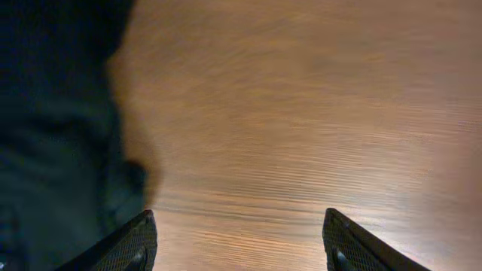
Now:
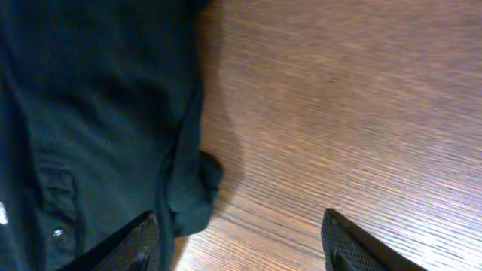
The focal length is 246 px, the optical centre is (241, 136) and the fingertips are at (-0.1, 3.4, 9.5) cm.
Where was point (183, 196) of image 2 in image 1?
[117, 195]
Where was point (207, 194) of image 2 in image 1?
[137, 191]
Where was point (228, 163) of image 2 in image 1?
[150, 165]
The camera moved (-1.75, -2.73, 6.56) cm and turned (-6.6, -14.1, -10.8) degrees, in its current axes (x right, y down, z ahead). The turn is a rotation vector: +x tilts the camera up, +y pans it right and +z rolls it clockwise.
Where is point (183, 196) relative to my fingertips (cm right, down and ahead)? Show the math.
In image 1: (117, 195)
Lens distortion: small
Without the rotation = (117, 195) rotated by (6.6, 14.1, 10.8) degrees = (182, 146)
Disparity in y = 146 - 196 = -50 px
Pixels from centre = 146 - 136 = 10 px
Depth = (focal length × move down - pixels from centre × move ahead) / disparity = (246 × (-2.73) - 10 × 6.56) / (-50) = (-671.58 - 65.6) / (-50) = -737.18 / (-50) = 14.7 cm
Right of the camera = (x - centre x) × depth / focal length = (183 - 241) × 14.7 / 246 = -3.5 cm
Down from the camera = (y - centre y) × depth / focal length = (196 - 136) × 14.7 / 246 = 3.6 cm
Offset = (right, down, depth) - fingertips = (-3.5, 3.6, 14.7) - (-0.1, 3.4, 9.5) = (-3.4, 0.2, 5.2) cm
Between the fingers? no
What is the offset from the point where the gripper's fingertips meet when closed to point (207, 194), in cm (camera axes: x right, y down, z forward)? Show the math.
In image 1: (137, 191)
Lens distortion: small
Without the rotation = (137, 191) rotated by (6.6, 14.1, 10.8) degrees = (199, 146)
Disparity in y = 146 - 194 = -48 px
Pixels from centre = 146 - 136 = 10 px
Depth = (focal length × move down - pixels from centre × move ahead) / disparity = (246 × (-2.73) - 10 × 6.56) / (-48) = (-671.58 - 65.6) / (-48) = -737.18 / (-48) = 15.4 cm
Right of the camera = (x - centre x) × depth / focal length = (207 - 241) × 15.4 / 246 = -2.1 cm
Down from the camera = (y - centre y) × depth / focal length = (194 - 136) × 15.4 / 246 = 3.6 cm
Offset = (right, down, depth) - fingertips = (-2.1, 3.6, 15.4) - (-0.1, 3.4, 9.5) = (-2.0, 0.2, 5.9) cm
Between the fingers? no
